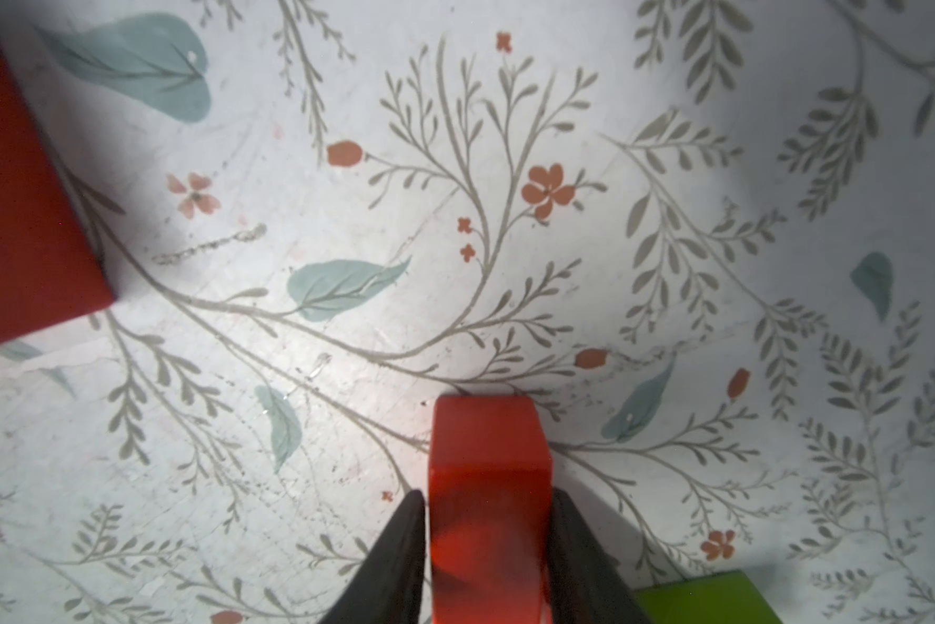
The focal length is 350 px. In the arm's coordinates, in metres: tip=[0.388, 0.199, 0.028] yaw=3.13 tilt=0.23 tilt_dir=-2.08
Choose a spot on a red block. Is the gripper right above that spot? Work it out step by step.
Red block: pixel (489, 459)
Where the gripper would land: (491, 511)
Error right in the image ~ -0.001 m
Error up in the image ~ 0.022 m
Image right, in the arm's axes = (cos(yaw), sin(yaw)) = (cos(3.13), sin(3.13)) = (-1.000, 0.012)
Image up, in the arm's axes = (-sin(yaw), cos(yaw)) = (-0.012, -1.000)
Move = error right * image right + error up * image up = -0.001 * (-1.000, 0.012) + 0.022 * (-0.012, -1.000) = (0.001, -0.022) m
Target = tip + move = (0.388, 0.199) + (0.001, -0.022) = (0.389, 0.177) m
Distance to move = sqrt(0.001**2 + (-0.022)**2) = 0.022 m
Lined up (within 0.02 m)? 0.022 >= 0.02, so no
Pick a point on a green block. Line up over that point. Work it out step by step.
Green block: pixel (710, 604)
Where the gripper would land: (491, 511)
Error right in the image ~ 0.082 m
Error up in the image ~ -0.056 m
Image right, in the arm's axes = (cos(yaw), sin(yaw)) = (cos(3.13), sin(3.13)) = (-1.000, 0.012)
Image up, in the arm's axes = (-sin(yaw), cos(yaw)) = (-0.012, -1.000)
Move = error right * image right + error up * image up = 0.082 * (-1.000, 0.012) + (-0.056) * (-0.012, -1.000) = (-0.081, 0.057) m
Target = tip + move = (0.388, 0.199) + (-0.081, 0.057) = (0.307, 0.256) m
Distance to move = sqrt((-0.081)**2 + 0.057**2) = 0.099 m
Lined up before the move (within 0.02 m)? 0.099 >= 0.02, so no
